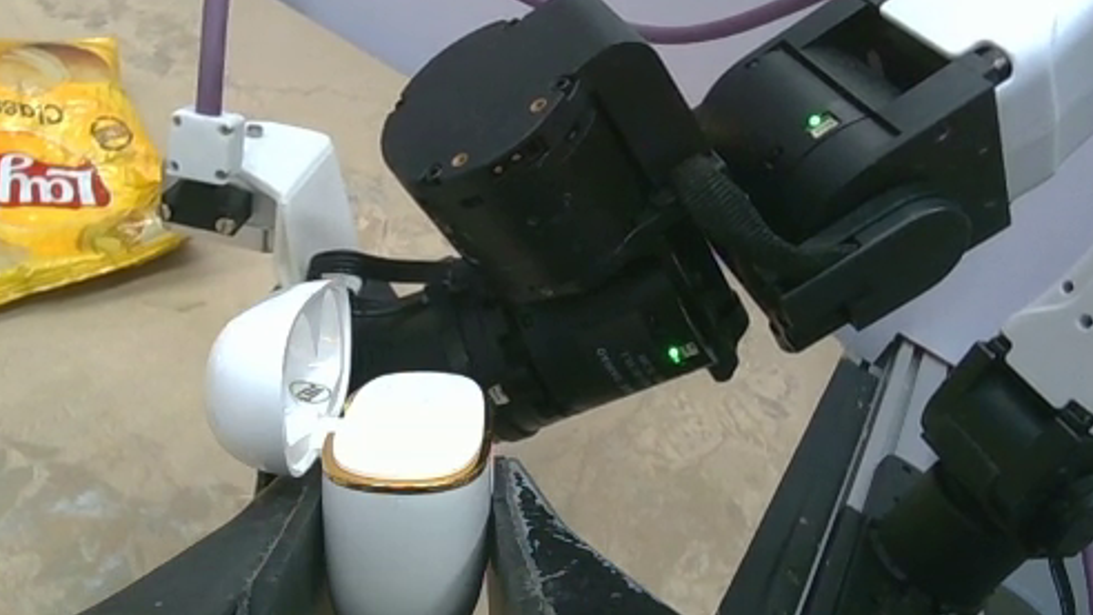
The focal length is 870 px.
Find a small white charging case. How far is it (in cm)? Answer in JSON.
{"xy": [405, 454], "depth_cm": 11.2}
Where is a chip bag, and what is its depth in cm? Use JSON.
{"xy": [9, 158], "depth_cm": 48.4}
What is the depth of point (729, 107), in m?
0.261
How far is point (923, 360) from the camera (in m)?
0.708
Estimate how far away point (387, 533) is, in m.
0.107
